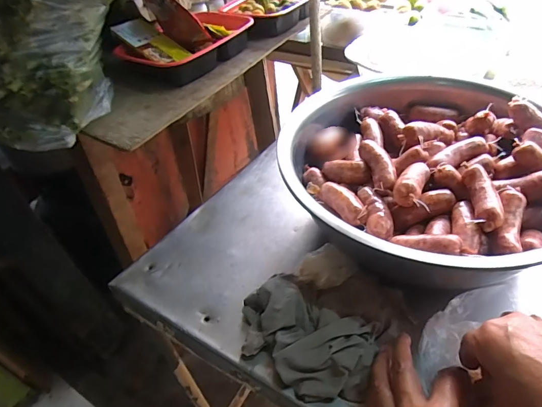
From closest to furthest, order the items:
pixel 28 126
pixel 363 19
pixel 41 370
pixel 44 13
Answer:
pixel 44 13 → pixel 28 126 → pixel 363 19 → pixel 41 370

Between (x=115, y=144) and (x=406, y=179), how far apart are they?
0.358 meters

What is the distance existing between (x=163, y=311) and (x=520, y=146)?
0.450 metres

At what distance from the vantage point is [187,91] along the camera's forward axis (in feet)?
1.874

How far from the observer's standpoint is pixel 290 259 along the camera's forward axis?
49.0cm

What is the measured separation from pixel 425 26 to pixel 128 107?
765 mm

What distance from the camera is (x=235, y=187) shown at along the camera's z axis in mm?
615

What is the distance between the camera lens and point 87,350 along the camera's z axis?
110.0 cm

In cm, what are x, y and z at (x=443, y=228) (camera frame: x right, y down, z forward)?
(18.5, 2.7, 39.6)

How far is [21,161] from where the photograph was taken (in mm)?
1154

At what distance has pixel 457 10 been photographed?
996mm

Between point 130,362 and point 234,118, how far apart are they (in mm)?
888

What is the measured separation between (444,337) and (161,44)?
56.5 cm

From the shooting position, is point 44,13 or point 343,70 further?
point 343,70

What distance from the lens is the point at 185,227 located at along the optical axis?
56.2cm

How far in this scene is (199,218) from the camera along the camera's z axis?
57.4 cm

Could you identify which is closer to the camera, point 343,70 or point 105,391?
point 343,70

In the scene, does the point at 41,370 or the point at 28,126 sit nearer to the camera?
the point at 28,126

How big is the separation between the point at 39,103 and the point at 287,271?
1.135 feet

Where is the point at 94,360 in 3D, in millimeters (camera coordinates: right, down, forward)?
(-489, 438, 1111)

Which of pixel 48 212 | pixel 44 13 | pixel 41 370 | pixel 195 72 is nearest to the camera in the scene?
pixel 44 13

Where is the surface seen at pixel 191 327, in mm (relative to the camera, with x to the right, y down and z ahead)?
(-88, 139, 438)

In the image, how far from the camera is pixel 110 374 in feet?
3.654
